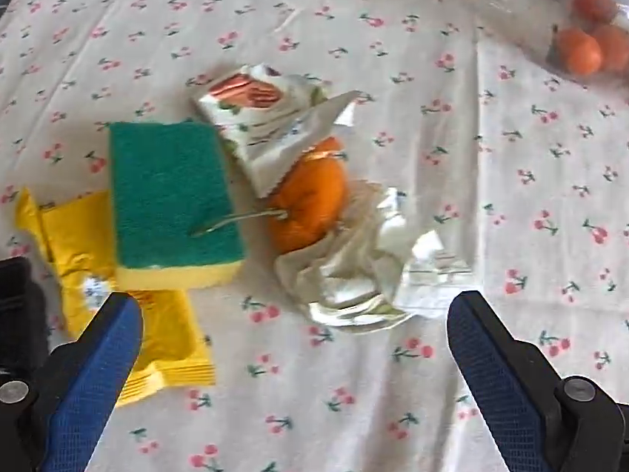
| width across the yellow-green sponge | 57 millimeters |
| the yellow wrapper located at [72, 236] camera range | 230 millimeters |
